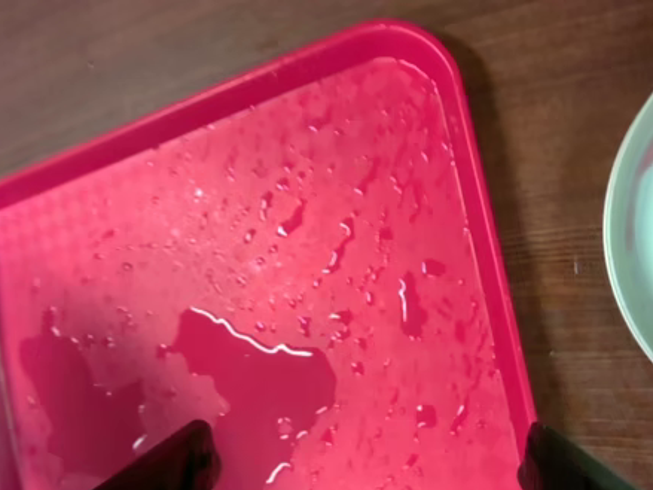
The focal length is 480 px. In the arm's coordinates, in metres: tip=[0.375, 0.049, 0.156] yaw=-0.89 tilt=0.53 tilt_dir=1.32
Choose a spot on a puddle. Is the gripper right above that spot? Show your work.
Puddle: at (255, 371)
Spot straight below the gripper: (475, 331)
Error right in the image ≈ -0.133 m
Error up in the image ≈ -0.032 m
Image right, in the arm's axes = (cos(yaw), sin(yaw)) = (cos(-0.89), sin(-0.89)) = (0.629, -0.777)
Image up, in the arm's axes = (-sin(yaw), cos(yaw)) = (0.777, 0.629)
Move = error right × image right + error up × image up = -0.133 × (0.629, -0.777) + (-0.032) × (0.777, 0.629) = (-0.109, 0.083) m
Goal = tip + move = (0.375, 0.049) + (-0.109, 0.083) = (0.266, 0.132) m
Distance to move = √((-0.109)² + 0.083²) = 0.137 m
Lined up (within 0.02 m)? 0.137 ≥ 0.02, so no
